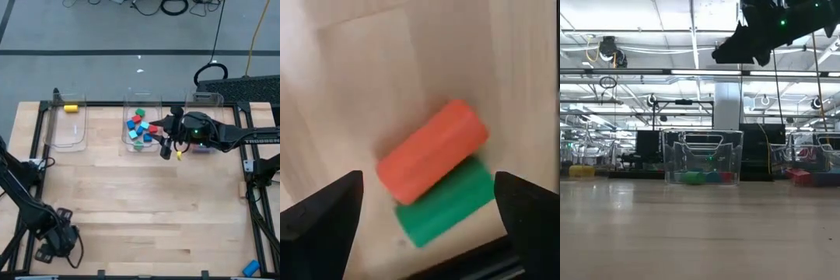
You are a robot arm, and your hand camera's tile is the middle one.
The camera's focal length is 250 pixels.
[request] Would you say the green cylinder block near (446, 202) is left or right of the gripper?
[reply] right
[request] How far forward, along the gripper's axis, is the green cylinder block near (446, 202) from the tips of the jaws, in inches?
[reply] 1.0 inches
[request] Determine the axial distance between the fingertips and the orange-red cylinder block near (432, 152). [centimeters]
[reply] 2.0 centimeters
